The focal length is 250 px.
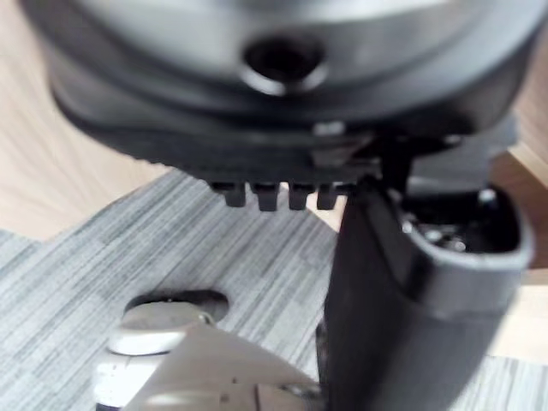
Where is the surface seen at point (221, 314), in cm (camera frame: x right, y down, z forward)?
(-13.4, 19.3, 53.0)

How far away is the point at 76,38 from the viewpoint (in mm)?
39

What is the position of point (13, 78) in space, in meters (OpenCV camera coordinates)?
(-0.244, -0.129, 0.219)

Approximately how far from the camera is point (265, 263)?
584mm

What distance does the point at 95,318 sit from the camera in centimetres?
47.4

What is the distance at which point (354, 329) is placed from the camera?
0.063 metres

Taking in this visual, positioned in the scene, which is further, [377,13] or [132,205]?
[132,205]

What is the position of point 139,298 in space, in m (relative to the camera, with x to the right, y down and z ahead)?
(-0.287, 0.150, 0.501)

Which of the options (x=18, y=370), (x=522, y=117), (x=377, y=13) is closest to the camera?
(x=377, y=13)

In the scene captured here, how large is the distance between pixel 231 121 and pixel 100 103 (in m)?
0.024

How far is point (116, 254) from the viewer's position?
1.673 feet

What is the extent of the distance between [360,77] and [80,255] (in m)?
0.615

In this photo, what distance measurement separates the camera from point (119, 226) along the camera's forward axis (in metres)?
0.525

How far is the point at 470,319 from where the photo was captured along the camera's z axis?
4.4 cm

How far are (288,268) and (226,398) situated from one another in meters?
0.501

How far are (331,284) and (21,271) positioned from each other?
2.077ft

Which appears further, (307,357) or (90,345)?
(307,357)

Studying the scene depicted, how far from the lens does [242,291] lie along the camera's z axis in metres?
0.554

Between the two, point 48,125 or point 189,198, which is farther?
point 189,198

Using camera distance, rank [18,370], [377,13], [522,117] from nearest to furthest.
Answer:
[377,13] → [522,117] → [18,370]

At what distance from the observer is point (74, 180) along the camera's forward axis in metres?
0.386

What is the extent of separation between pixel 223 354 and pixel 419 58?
0.138 metres

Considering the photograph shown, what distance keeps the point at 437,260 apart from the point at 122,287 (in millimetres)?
583
